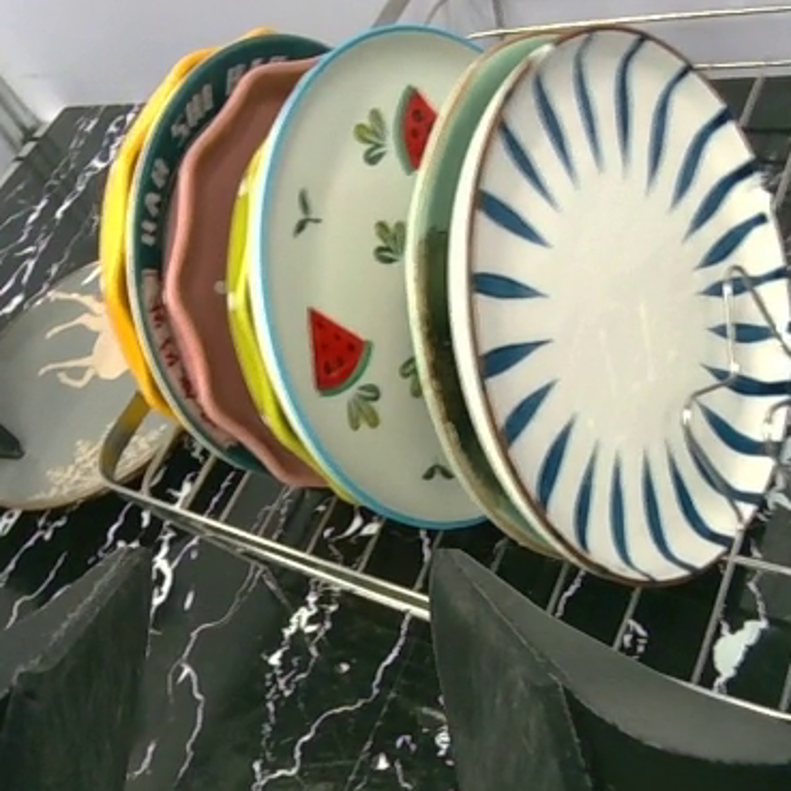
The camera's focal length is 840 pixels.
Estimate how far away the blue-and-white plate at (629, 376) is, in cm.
29.9
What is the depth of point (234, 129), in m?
0.338
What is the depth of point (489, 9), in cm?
52.9
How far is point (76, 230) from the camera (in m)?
0.715
